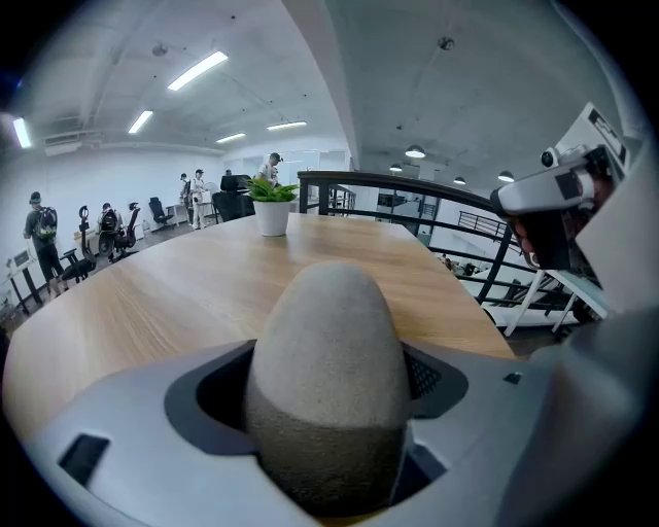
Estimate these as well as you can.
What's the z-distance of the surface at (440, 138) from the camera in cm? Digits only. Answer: 368.4
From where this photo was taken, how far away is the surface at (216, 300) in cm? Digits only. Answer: 17.6
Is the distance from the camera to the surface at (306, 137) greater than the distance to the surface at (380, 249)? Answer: Yep.
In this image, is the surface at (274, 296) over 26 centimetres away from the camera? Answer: Nope.
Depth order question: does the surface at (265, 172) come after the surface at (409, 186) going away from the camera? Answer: Yep.
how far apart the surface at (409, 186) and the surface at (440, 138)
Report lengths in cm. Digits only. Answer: 570.7
